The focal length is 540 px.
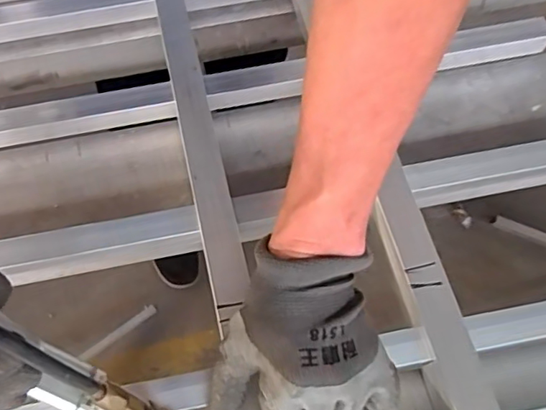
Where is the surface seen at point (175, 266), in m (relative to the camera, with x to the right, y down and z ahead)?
(-0.218, 0.134, 1.159)

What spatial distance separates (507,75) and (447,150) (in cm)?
12.6

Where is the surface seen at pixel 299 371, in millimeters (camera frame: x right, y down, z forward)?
(14, 97, 321)

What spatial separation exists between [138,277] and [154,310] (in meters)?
0.08

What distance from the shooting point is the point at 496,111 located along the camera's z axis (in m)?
0.58

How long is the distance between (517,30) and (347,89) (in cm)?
36.7

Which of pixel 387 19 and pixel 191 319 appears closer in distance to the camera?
pixel 387 19

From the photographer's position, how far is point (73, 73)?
59.5 centimetres

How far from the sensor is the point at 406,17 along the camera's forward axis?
303mm

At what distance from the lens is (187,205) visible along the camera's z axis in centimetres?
49.5

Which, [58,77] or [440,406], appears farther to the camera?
[58,77]

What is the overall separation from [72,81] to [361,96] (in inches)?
15.84

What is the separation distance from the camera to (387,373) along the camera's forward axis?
0.36m

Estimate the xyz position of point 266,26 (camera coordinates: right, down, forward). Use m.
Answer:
(-0.011, -0.204, 0.615)

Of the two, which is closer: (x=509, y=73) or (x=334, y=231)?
(x=334, y=231)

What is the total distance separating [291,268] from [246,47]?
37.2cm

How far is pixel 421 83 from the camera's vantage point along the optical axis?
0.33m

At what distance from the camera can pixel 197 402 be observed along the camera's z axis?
0.41m

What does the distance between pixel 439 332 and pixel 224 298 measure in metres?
0.16

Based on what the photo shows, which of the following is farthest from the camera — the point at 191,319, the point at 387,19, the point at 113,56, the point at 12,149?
the point at 191,319

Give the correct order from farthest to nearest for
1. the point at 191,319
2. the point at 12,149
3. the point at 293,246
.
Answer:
the point at 191,319, the point at 12,149, the point at 293,246

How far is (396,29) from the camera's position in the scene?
1.007 ft

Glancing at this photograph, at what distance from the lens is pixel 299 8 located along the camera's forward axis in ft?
1.94
